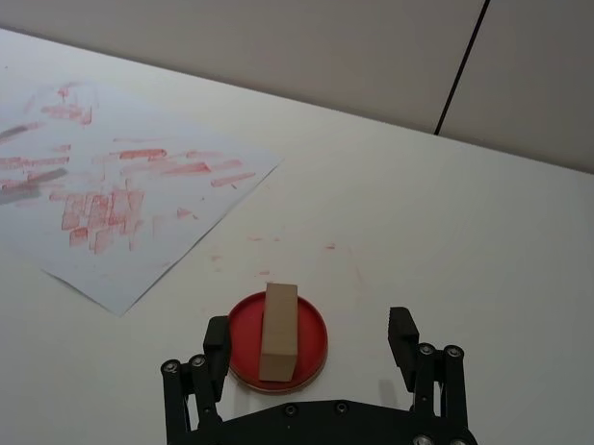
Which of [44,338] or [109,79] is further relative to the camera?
[109,79]

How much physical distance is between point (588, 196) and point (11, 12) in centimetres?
74.0

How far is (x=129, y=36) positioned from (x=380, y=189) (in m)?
0.385

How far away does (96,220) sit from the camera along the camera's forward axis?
297mm

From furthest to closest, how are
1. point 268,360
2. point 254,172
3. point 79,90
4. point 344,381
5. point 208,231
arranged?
point 79,90 → point 254,172 → point 208,231 → point 344,381 → point 268,360

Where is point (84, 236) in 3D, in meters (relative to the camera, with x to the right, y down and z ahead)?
(-0.160, 0.011, 0.285)

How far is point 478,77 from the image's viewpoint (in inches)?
16.18

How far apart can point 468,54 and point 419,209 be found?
19.2 centimetres

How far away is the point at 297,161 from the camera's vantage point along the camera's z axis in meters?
0.377

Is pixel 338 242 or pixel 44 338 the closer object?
pixel 44 338

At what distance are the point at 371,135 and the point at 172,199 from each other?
0.750 feet

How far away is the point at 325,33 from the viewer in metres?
0.424

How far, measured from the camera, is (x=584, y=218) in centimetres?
35.7

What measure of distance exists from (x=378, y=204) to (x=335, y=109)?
187mm

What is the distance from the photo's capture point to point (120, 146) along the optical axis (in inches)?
14.33

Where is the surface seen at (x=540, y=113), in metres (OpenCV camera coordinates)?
(0.272, -0.122, 0.416)

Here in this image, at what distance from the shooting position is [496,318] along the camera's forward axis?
26.9 centimetres

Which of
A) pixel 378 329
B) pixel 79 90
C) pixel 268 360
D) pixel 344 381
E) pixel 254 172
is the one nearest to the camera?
pixel 268 360

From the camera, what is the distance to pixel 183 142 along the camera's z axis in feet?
1.246

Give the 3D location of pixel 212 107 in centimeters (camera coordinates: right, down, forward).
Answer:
(-9.7, -13.3, 43.6)

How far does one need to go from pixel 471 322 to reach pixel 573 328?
7.9 cm

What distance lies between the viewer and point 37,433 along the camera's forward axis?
19.0 cm

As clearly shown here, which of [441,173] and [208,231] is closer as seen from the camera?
[208,231]
